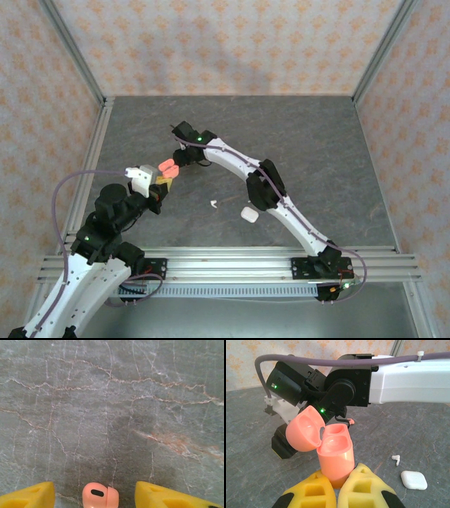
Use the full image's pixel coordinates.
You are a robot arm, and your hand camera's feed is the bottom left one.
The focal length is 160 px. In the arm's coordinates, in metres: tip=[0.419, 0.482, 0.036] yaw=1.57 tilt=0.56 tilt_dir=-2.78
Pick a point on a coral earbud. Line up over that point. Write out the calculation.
Coral earbud: pixel (100, 496)
Going straight down, the gripper lands at: (96, 486)
Offset right in the picture ≈ 0.002 m
Offset up in the picture ≈ -0.005 m
Picture right, in the arm's axes = (cos(yaw), sin(yaw)) = (cos(1.57), sin(1.57)) = (0.001, 1.000)
Picture up, in the arm's axes = (-sin(yaw), cos(yaw)) = (-1.000, 0.001)
Move = offset right · picture right + offset up · picture up = 0.002 · (0.001, 1.000) + (-0.005) · (-1.000, 0.001) = (0.005, 0.002) m
Goal = tip + move = (0.419, 0.482) + (0.005, 0.002) = (0.424, 0.484) m
Distance to move = √(0.005² + 0.002²) = 0.005 m
Lined up before moving (within 0.02 m)? 0.005 < 0.02, so yes
